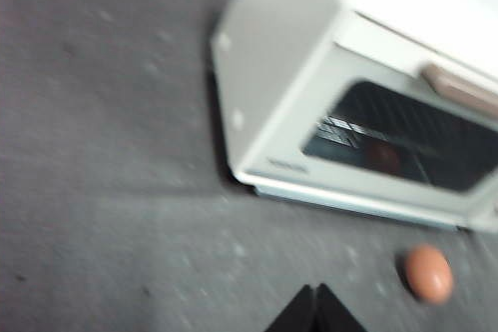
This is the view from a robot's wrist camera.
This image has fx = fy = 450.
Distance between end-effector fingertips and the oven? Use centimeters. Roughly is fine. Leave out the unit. 25
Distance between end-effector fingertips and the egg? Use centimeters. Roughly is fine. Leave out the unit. 34
